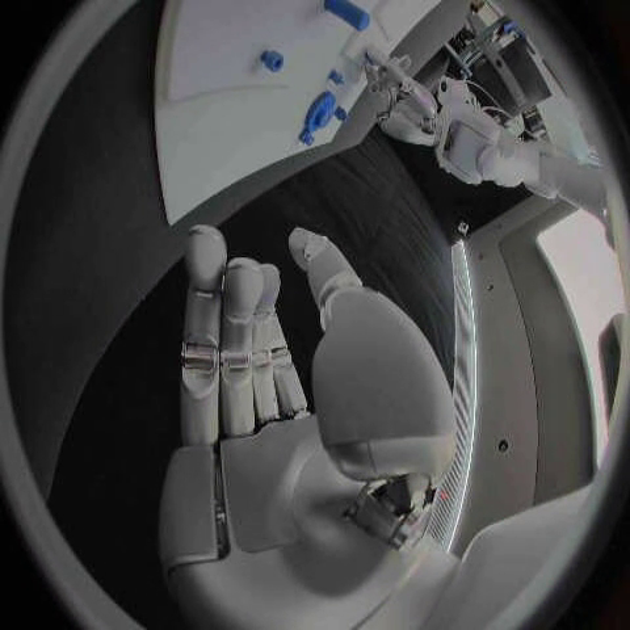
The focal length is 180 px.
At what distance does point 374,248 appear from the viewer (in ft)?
3.59

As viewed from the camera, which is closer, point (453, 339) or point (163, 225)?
point (163, 225)

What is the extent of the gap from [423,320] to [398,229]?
66.3 centimetres

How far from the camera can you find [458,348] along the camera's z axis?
1285mm

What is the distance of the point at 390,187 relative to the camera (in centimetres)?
155.6

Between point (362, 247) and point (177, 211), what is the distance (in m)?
1.04

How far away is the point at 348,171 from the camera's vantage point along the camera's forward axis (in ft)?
3.99

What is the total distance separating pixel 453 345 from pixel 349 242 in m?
1.34

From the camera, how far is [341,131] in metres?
0.37

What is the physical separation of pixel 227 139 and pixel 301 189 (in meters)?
0.89

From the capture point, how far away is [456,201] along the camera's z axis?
6.641 ft

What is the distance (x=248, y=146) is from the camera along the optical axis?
16.5 cm

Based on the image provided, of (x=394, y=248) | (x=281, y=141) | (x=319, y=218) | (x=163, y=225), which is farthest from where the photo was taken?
(x=394, y=248)

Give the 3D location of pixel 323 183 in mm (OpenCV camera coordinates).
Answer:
(88, -679, 1021)

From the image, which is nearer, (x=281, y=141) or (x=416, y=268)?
(x=281, y=141)

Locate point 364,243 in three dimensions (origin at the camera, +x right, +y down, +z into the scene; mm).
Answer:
(343, -361, 1053)

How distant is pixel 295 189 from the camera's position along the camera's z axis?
88.8 cm

